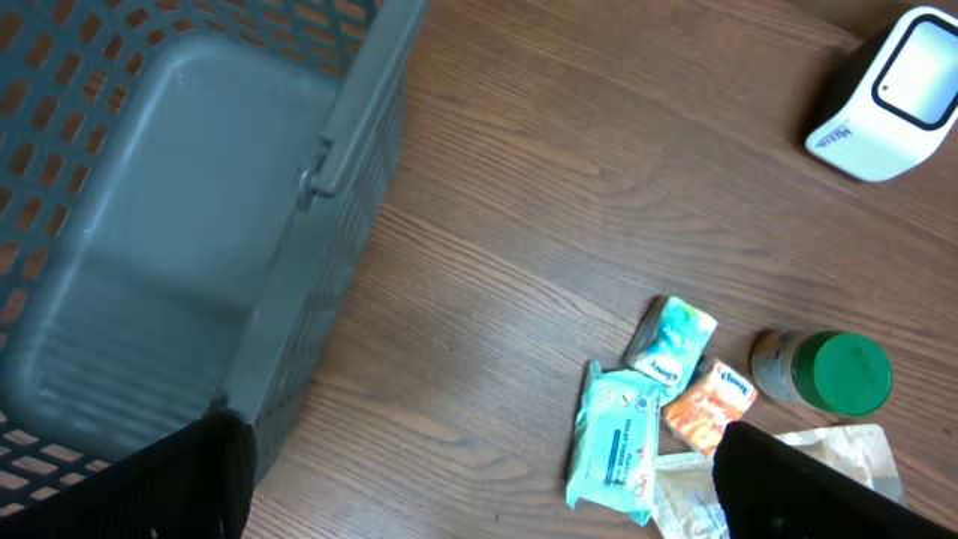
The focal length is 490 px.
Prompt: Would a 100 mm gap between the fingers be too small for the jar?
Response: No

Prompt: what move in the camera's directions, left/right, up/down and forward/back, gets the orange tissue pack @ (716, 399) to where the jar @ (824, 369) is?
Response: Right by 64 mm, up by 35 mm, back by 45 mm

